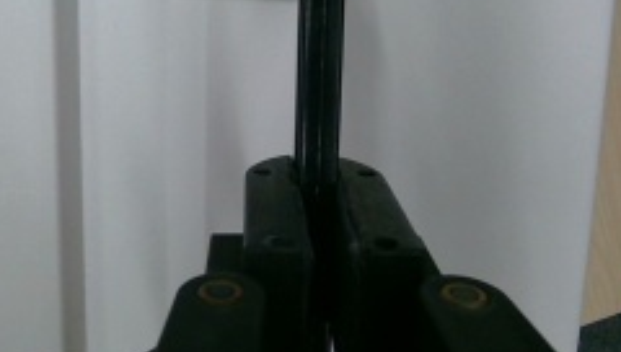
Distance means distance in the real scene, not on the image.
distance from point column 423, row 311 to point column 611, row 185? 15.4in.
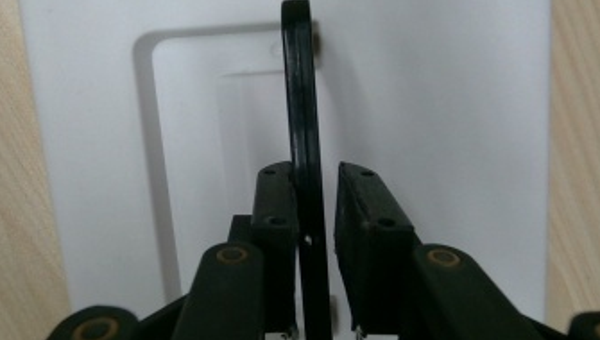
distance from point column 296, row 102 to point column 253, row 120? 1.1in.
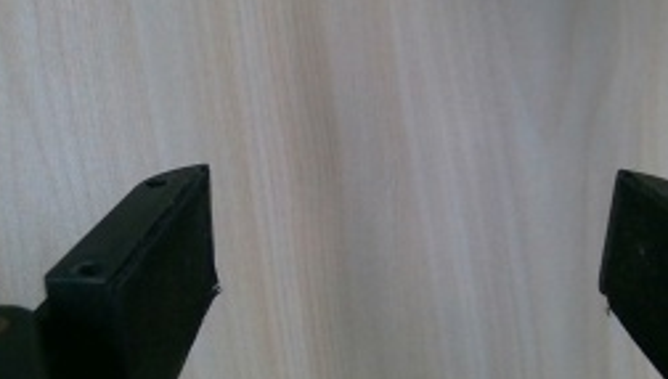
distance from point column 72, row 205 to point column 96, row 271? 5.1in.
